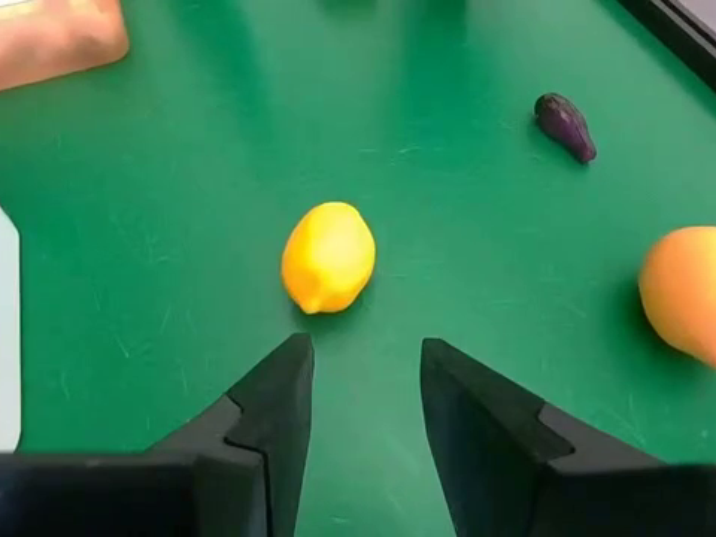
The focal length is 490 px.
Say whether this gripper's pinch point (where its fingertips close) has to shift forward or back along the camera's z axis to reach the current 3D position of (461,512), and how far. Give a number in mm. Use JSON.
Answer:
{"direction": "back", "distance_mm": 25}

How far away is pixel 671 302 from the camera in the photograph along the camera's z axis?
256mm

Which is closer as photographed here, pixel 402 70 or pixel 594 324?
pixel 594 324

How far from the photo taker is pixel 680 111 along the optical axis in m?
0.375

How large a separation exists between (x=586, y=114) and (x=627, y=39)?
103mm

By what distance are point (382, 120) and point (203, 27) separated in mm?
202

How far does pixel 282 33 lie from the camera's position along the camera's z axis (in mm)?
427

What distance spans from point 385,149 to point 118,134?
208 mm

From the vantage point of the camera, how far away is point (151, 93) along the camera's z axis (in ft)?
1.279

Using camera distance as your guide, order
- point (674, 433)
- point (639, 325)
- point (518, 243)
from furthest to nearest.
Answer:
point (518, 243) > point (639, 325) > point (674, 433)

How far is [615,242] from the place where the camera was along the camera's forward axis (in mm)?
316

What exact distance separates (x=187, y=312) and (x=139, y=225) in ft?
0.260

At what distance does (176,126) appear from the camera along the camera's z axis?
0.370 m

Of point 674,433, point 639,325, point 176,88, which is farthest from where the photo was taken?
point 176,88

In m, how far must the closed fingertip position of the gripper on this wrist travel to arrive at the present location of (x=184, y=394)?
0.190

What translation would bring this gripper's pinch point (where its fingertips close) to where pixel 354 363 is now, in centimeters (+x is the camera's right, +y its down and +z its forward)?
(-0.6, 3.4, 16.4)

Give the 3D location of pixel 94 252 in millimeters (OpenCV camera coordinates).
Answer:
(-176, -11, 311)

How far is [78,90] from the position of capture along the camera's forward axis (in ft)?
1.289

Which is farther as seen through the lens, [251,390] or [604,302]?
[604,302]

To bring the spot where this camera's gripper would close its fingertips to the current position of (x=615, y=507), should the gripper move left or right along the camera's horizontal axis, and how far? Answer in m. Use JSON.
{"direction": "right", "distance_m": 0.022}

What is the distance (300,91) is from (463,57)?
140 millimetres

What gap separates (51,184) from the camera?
34.1cm

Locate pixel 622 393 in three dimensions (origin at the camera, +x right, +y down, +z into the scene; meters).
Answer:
(0.141, 0.066, 0.266)

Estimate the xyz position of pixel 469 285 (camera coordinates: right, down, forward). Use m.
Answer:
(0.067, 0.010, 0.299)

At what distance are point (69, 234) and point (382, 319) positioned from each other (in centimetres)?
22.0

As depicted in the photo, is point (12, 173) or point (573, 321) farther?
point (12, 173)

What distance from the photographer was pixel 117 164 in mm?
350
